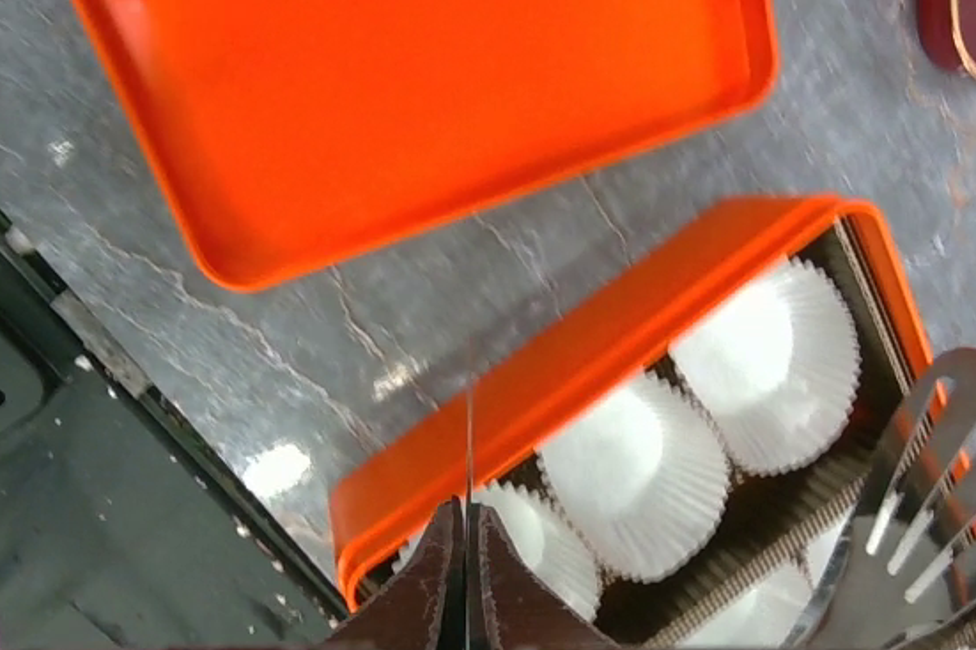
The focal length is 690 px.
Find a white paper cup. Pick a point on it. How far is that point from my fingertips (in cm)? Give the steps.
Where the fingertips would meet: at (468, 520), depth: about 14.9 cm
White paper cup: at (635, 470), depth: about 27.2 cm
Forward = object depth - fingertip depth = 27.2 - 14.9 = 12.3 cm
Right of the fingertips: about 6.4 cm
Down from the fingertips: about -0.2 cm
Distance = sqrt(forward^2 + right^2 + down^2) = sqrt(12.3^2 + 6.4^2 + (-0.2)^2) = 13.9 cm
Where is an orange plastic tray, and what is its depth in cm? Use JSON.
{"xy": [316, 130], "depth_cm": 21.3}
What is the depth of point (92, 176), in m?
0.202
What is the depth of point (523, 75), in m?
0.224
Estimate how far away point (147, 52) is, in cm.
19.5
